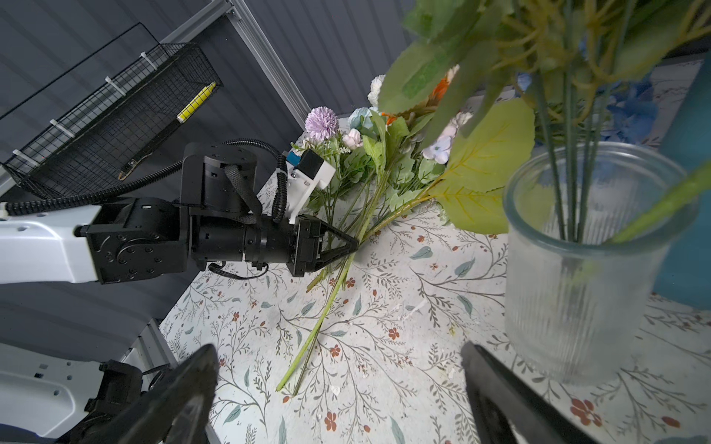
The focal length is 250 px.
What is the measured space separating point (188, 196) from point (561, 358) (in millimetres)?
352

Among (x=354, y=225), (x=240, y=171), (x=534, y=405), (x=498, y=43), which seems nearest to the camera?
(x=534, y=405)

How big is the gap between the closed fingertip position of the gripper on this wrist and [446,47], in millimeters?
120

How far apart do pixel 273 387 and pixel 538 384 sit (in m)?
0.327

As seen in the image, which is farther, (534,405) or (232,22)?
(232,22)

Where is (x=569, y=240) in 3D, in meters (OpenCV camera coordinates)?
(0.137, 0.014, 0.150)

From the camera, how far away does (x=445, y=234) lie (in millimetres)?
369

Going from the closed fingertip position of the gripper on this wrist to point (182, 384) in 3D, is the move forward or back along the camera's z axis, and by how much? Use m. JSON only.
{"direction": "back", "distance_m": 0.022}

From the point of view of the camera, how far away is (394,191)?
0.410 m

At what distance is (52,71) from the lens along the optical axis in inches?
18.56

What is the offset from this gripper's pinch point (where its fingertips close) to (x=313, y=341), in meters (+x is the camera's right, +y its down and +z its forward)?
(-0.042, 0.125, 0.280)

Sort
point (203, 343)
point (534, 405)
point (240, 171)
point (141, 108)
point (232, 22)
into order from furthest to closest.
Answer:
point (232, 22), point (141, 108), point (203, 343), point (240, 171), point (534, 405)

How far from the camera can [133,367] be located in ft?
1.254

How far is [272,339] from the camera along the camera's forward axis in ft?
1.369

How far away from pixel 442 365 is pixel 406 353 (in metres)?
0.043

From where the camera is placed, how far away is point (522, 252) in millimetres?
144

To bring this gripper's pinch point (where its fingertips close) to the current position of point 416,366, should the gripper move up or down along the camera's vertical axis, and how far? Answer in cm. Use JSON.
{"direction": "down", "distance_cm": 11.4}

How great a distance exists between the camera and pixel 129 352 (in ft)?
2.011

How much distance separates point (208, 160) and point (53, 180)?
20.09 inches

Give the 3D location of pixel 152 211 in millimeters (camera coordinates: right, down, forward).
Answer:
(-189, -5, 249)

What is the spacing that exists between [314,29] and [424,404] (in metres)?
0.747

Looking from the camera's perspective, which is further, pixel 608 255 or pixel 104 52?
pixel 104 52

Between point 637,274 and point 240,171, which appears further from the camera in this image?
point 240,171

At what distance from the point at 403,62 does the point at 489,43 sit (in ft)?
0.126

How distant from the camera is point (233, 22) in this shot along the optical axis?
2.267 ft

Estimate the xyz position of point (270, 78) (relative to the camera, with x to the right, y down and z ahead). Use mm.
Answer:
(-228, -410, 793)

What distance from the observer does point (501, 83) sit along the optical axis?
119 millimetres
